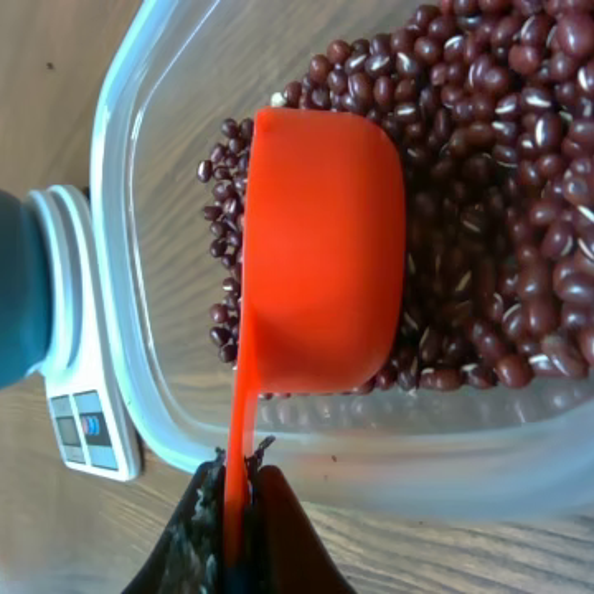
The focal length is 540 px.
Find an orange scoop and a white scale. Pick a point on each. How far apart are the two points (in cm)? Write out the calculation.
Orange scoop: at (325, 183), depth ≈ 10.0 cm
White scale: at (86, 406), depth ≈ 37.7 cm
Gap across the image ≈ 16.5 cm
Depth gap = 37.7 - 10.0 = 27.7 cm
Distance = √(gap across the image² + depth gap²) = √(16.5² + 27.7²) = 32.2 cm
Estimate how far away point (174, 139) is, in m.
0.289
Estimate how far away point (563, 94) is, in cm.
10.1
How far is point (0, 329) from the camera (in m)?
0.337
